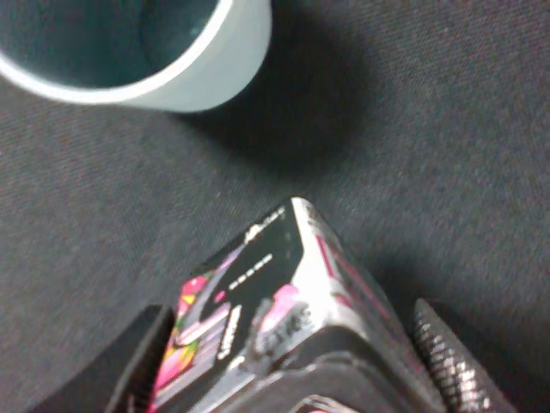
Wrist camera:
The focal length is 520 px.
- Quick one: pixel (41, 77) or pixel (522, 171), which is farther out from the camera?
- pixel (522, 171)
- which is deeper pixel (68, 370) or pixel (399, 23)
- pixel (68, 370)
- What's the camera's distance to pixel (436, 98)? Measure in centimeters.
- approximately 21.9 centimetres
